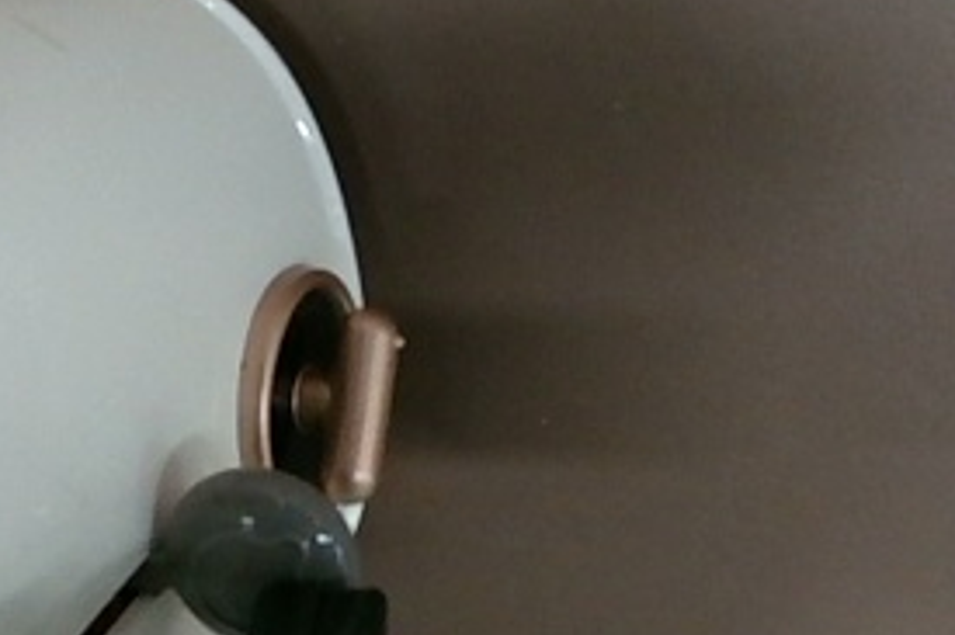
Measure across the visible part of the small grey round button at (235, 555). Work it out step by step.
Physical size ≈ 2.2 cm
Endpoints: (169, 590), (333, 505)
Size in pixels = sqrt((333 - 169)^2 + (590 - 505)^2) = 185 px
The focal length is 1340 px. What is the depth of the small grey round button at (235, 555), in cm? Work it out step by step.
Distance = focal length * physical size / size in pixels = 1340 * 2.2 / 185 = 15.9 cm
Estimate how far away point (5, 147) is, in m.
0.166
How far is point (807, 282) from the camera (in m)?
0.218
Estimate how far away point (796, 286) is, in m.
0.219
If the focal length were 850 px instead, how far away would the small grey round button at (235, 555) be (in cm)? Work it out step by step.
Distance = focal length * physical size / size in pixels = 850 * 2.2 / 185 = 10.1 cm
